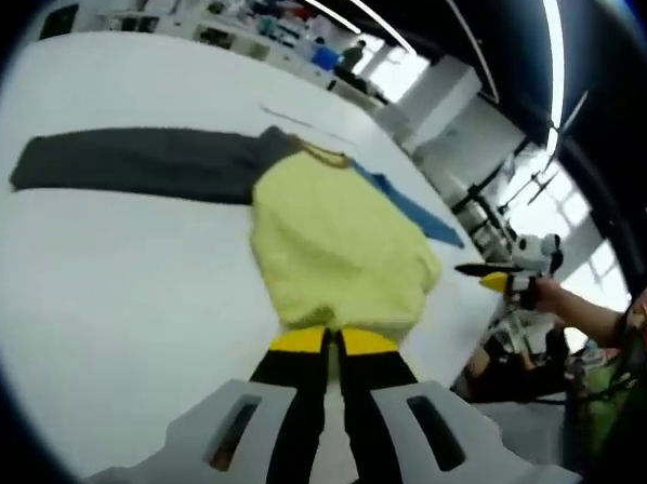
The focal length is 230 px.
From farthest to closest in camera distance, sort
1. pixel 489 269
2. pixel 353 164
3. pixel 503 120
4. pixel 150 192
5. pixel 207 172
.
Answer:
pixel 503 120, pixel 353 164, pixel 489 269, pixel 207 172, pixel 150 192

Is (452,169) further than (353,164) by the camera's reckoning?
Yes

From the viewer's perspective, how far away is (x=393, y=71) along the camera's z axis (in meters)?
4.268

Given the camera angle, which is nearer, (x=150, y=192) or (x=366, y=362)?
(x=366, y=362)

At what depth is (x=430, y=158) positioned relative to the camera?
14.374 ft

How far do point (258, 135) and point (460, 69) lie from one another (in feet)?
15.717

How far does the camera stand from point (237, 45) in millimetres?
2797

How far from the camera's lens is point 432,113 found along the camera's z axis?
3.460 m

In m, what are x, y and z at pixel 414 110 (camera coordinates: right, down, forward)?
(1.776, -2.552, 3.706)

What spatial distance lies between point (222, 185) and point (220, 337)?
15.2 cm

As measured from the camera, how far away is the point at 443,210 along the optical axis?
72.7 cm

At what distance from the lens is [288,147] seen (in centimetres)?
33.9

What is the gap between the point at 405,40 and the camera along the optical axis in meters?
3.671

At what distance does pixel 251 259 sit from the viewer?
0.625 feet

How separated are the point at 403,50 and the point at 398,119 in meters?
3.891

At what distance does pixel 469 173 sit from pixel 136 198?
502.0 cm

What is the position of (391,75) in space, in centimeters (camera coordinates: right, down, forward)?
(161.6, -403.2, 432.1)

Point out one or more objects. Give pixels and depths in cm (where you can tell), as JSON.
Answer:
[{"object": "white table", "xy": [116, 301]}, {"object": "blue sleeve", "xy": [419, 213], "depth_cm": 52.3}, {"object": "dark grey sleeve", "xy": [137, 163], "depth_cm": 16.3}]
